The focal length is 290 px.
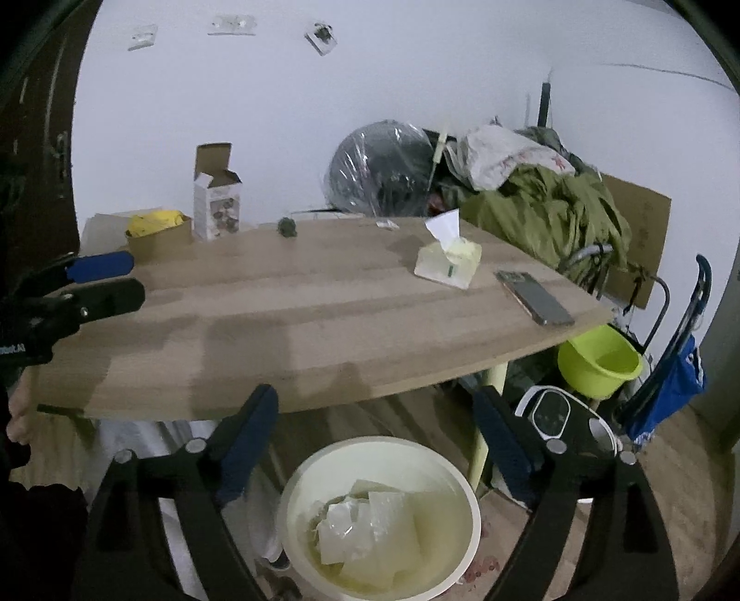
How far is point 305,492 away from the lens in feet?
0.950

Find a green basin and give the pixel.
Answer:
(598, 365)

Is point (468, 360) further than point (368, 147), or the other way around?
point (368, 147)

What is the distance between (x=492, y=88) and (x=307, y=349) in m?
1.639

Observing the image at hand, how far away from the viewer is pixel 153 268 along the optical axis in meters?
0.419

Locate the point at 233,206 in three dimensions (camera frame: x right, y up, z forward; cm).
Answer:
(-31.8, 23.1, 55.3)

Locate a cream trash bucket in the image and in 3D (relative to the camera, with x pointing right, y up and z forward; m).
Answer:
[462, 504], at (0.109, -0.242, 0.276)

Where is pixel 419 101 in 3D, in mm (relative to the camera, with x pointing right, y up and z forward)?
(189, 868, 946)

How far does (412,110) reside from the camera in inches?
37.51

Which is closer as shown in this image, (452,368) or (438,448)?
(452,368)

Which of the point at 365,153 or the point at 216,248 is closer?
the point at 216,248

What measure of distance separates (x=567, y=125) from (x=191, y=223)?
219.2 cm

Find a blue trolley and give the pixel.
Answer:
(670, 383)

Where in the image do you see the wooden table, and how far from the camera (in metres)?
(323, 324), 0.330 metres

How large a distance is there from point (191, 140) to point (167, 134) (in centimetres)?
8.8

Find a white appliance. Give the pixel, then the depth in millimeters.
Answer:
(564, 420), 630 millimeters

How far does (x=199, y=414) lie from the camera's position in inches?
8.00

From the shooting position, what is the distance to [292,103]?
722 mm

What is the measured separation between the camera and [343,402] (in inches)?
9.78

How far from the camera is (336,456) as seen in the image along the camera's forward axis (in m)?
0.322

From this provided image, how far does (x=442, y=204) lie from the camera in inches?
39.63

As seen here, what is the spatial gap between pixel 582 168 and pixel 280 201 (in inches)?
53.65
